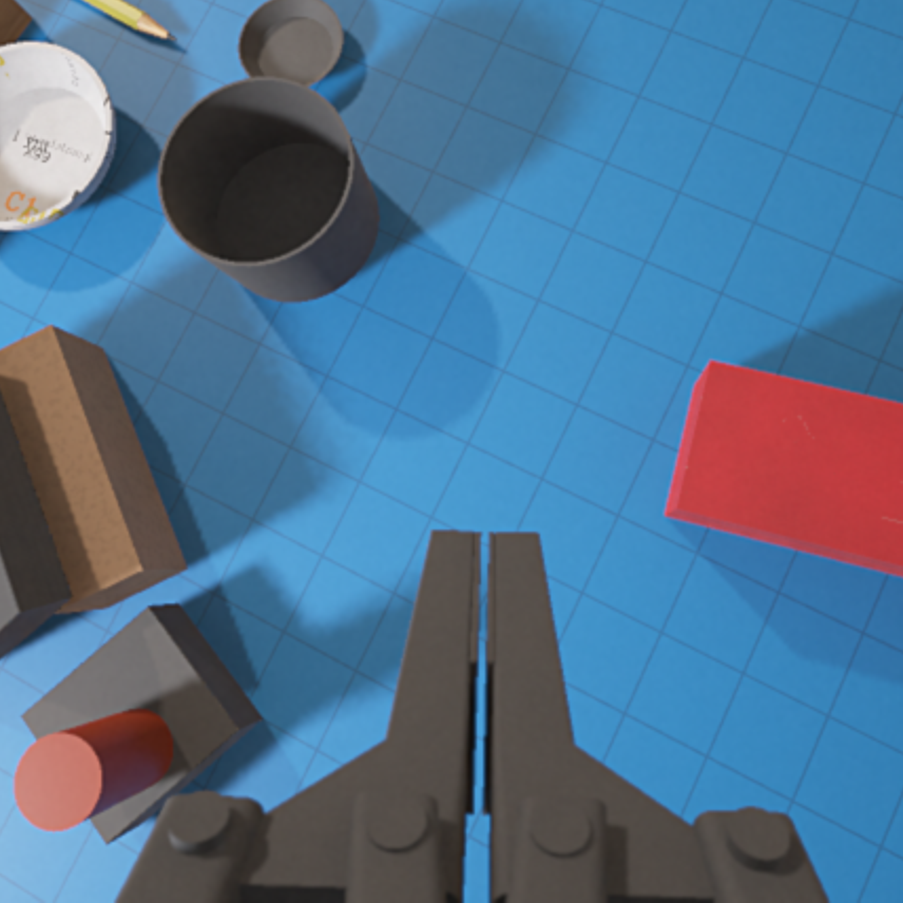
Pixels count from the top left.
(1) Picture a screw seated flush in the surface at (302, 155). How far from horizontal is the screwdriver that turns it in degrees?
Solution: 88°
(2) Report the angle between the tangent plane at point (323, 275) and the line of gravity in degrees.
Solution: 2°
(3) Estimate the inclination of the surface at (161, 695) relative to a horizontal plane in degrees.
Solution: 0°
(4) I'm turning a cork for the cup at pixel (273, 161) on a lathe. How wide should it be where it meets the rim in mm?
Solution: 82 millimeters
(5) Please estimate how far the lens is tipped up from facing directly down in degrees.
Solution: 11°
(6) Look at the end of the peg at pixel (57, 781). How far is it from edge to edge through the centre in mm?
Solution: 32 millimeters
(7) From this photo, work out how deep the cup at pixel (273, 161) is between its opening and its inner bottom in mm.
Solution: 55 millimeters
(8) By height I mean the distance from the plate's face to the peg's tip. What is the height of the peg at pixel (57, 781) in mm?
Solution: 56 millimeters
